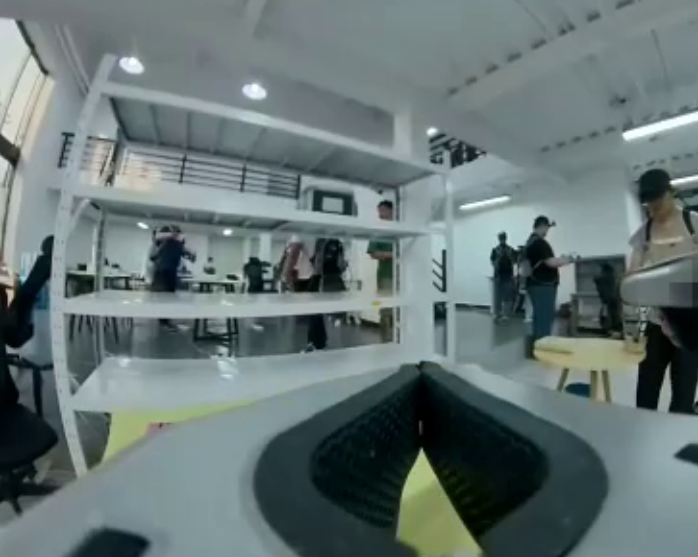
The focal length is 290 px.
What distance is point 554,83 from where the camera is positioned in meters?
1.826

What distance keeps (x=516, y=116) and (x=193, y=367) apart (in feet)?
11.864

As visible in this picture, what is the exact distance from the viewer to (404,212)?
88.02 inches

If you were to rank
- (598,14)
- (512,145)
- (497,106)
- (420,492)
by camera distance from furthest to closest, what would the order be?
(512,145)
(497,106)
(598,14)
(420,492)

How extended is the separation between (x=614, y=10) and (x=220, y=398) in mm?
3111

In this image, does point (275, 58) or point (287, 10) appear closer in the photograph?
point (287, 10)

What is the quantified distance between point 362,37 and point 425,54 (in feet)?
1.752

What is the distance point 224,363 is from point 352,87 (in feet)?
6.935

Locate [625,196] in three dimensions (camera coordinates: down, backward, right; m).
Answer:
(-1.102, -3.101, 4.220)

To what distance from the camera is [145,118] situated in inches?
45.84

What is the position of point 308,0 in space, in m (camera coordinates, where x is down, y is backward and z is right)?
(-1.739, -1.372, -0.354)

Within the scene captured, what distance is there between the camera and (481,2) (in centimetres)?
118.9

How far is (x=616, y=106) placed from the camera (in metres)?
1.896

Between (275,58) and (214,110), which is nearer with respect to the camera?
(214,110)

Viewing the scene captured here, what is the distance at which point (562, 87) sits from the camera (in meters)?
1.850

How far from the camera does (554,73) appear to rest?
66.89 inches

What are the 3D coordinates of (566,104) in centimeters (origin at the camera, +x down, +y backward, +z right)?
(-176.4, -211.8, 221.8)

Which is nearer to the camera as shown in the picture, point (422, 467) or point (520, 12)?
point (422, 467)

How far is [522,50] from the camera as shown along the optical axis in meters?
1.542

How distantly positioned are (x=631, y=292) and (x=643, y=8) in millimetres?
2272

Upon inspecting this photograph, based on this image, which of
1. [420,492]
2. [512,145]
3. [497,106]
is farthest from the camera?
[512,145]

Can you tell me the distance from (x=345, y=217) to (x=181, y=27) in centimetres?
171.6

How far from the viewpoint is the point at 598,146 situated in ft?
8.503
